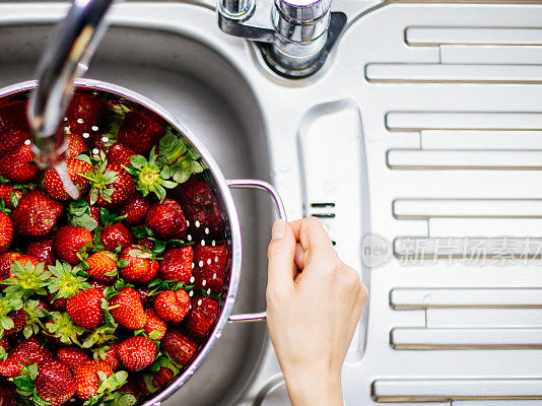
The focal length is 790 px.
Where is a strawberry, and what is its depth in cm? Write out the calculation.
Location: (201, 209)
Opposite edges: (188, 180), (214, 239)
Size in the image = √((214 - 188)² + (239 - 180)²) = 64 px
Physical size ≈ 4.9 cm
Distance = focal length × physical size / size in the image = 790 × 4.9 / 64 = 60.5 cm
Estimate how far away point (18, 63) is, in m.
0.68
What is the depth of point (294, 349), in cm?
56.1
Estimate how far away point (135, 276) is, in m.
0.61
